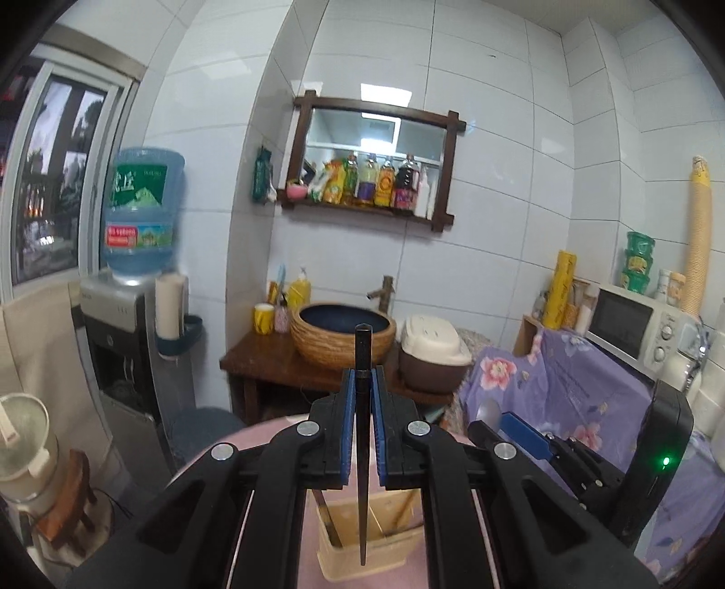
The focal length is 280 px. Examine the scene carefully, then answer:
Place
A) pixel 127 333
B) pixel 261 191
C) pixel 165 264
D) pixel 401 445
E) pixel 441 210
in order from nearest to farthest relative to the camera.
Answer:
pixel 401 445, pixel 127 333, pixel 165 264, pixel 261 191, pixel 441 210

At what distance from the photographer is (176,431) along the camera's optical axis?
75.1cm

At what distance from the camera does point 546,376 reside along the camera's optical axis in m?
0.950

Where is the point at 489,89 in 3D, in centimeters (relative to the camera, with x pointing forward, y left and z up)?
(97.3, -63.2, 107.6)

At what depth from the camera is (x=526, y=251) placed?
1.188 metres

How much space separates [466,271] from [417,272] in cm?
23.7

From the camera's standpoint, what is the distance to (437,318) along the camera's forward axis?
101.2cm

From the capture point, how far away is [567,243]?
115.9 cm

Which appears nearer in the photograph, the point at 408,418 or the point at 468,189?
the point at 408,418

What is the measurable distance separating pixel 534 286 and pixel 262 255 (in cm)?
131.8

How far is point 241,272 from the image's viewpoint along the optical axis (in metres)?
0.944

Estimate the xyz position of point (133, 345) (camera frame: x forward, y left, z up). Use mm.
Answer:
(589, 660, -117)

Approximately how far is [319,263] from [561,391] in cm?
116.5

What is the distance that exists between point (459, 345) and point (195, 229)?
3.048ft

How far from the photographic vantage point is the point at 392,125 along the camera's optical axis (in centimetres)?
106.0

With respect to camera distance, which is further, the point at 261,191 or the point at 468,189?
the point at 468,189

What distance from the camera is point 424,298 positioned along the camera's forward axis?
1.252 m
